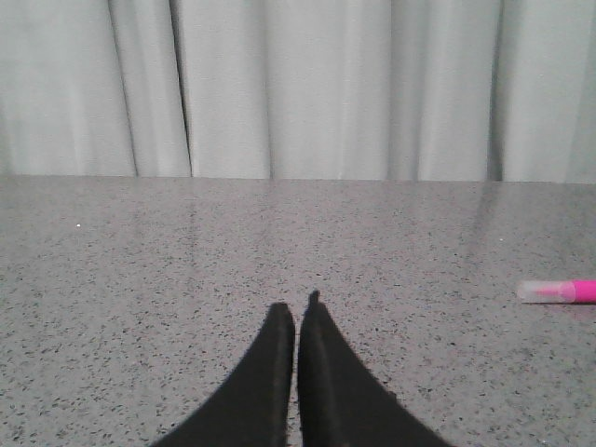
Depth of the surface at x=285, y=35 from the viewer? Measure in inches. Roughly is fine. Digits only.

23

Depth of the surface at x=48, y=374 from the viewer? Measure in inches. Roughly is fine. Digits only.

10

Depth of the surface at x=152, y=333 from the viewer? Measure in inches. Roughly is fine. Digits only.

11

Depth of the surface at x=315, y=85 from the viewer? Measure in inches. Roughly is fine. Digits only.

23

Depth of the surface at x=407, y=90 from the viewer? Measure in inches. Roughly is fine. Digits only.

23

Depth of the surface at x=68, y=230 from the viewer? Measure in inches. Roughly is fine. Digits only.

17

